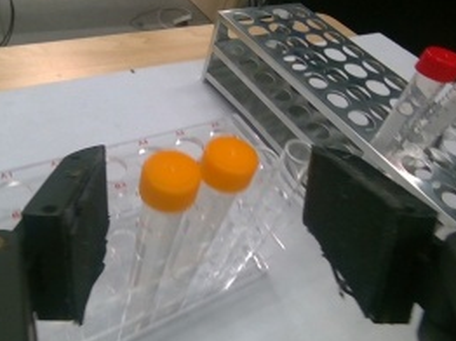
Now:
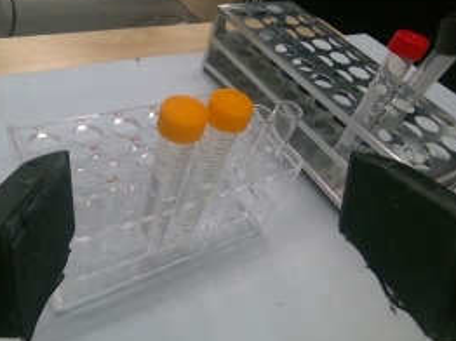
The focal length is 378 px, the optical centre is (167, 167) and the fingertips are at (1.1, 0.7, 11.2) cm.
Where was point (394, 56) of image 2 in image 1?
[423, 76]
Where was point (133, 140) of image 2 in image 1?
[118, 186]
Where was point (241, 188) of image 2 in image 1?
[246, 228]
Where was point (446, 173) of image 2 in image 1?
out of view
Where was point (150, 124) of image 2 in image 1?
[138, 165]
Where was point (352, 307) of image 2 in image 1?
out of view
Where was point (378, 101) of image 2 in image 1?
[404, 124]
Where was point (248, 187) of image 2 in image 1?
[253, 226]
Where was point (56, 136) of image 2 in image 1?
[27, 185]
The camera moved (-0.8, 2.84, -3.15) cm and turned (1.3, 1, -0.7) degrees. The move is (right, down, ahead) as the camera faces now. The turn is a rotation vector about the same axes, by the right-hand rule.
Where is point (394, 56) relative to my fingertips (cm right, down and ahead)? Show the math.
Same point in image 1: (423, 76)
Lens distortion: small
With the camera's turn undone = (423, 76) rotated by (-1.3, -1, 0.7) degrees = (413, 89)
Shift in y = 89 - 56 = 33 px
Pixels from centre = 89 - 167 = -78 px
Depth = (focal length * move down - pixels from centre * move ahead) / shift = (378 * 2.84 - (-78) * (-3.15)) / 33 = (1073.52 - 245.7) / 33 = 827.82 / 33 = 25.1 cm
Right of the camera ≈ 15.3 cm
Down from the camera ≈ -7.4 cm
Offset = (right, down, depth) - fingertips = (15.3, -7.4, 25.1) - (1.1, 0.7, 11.2) = (14.2, -8.1, 13.9) cm
Is that point where the fingertips would close? no
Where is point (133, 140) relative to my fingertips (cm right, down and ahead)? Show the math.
Same point in image 1: (118, 186)
Lens distortion: small
With the camera's turn undone = (118, 186) rotated by (-1.3, -1, 0.7) degrees = (111, 194)
Shift in y = 194 - 140 = 54 px
Pixels from centre = 194 - 167 = 27 px
Depth = (focal length * move down - pixels from centre * move ahead) / shift = (378 * 2.84 - 27 * (-3.15)) / 54 = (1073.52 - (-85.05)) / 54 = 1158.57 / 54 = 21.5 cm
Right of the camera = (x - centre x) * depth / focal length = (133 - 167) * 21.5 / 378 = -1.9 cm
Down from the camera = (y - centre y) * depth / focal length = (140 - 167) * 21.5 / 378 = -1.5 cm
Offset = (right, down, depth) - fingertips = (-1.9, -1.5, 21.5) - (1.1, 0.7, 11.2) = (-3.0, -2.2, 10.3) cm
Is that point where the fingertips would close? no
